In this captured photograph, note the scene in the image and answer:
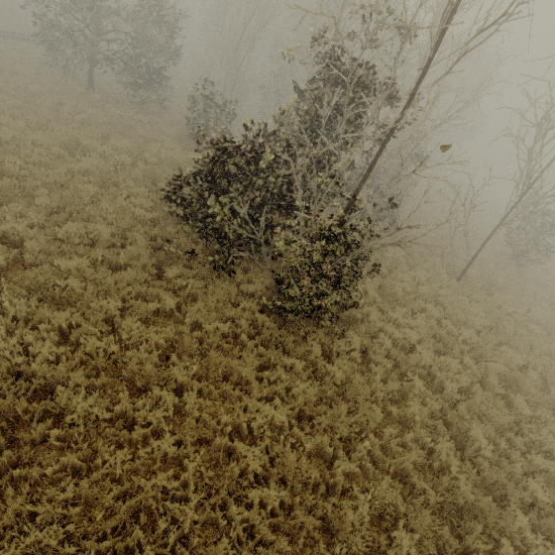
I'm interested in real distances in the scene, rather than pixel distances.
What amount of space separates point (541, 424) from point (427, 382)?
317cm

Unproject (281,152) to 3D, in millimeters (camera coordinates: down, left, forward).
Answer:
(-3215, -129, 8143)

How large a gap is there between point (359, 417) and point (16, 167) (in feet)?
37.3

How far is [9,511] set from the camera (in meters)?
3.54

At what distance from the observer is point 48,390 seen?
5.18m

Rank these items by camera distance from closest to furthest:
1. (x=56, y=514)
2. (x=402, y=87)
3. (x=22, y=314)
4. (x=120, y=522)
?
1. (x=56, y=514)
2. (x=120, y=522)
3. (x=22, y=314)
4. (x=402, y=87)

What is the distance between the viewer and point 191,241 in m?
9.38

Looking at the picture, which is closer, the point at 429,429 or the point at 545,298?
the point at 429,429

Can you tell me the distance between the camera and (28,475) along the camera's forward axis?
417 cm

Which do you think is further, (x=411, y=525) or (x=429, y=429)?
(x=429, y=429)

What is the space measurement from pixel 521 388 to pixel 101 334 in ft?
34.0

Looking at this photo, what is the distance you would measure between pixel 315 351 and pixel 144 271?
451 centimetres

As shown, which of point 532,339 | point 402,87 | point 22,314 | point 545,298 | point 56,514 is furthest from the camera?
point 545,298

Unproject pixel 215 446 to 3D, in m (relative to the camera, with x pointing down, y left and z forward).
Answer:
(2.70, 0.98, 5.11)

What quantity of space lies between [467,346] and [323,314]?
5239mm

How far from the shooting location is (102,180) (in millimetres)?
10616

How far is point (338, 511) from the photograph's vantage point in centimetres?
489

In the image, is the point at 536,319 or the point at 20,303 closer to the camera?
the point at 20,303

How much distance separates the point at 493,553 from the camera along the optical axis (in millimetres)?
5127

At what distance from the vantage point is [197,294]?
7.88 meters

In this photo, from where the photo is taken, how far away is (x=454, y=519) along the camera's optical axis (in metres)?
5.15

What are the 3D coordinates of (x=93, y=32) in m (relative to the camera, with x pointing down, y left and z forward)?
(-14.65, 10.94, 19.40)

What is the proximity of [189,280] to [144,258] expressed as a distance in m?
1.25
